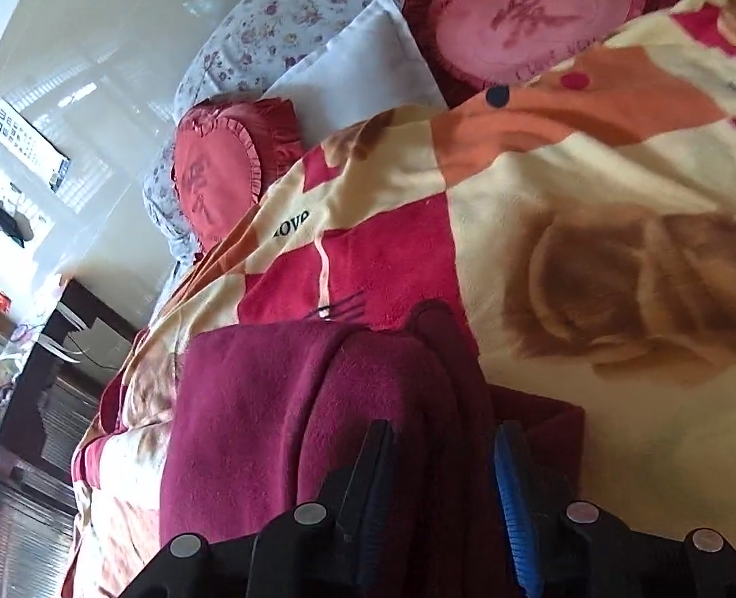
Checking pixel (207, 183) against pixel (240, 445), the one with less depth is pixel (240, 445).
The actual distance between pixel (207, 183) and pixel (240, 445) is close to 65.7 centimeters.
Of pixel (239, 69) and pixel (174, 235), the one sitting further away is pixel (174, 235).
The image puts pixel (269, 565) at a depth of 6.2 centimeters.
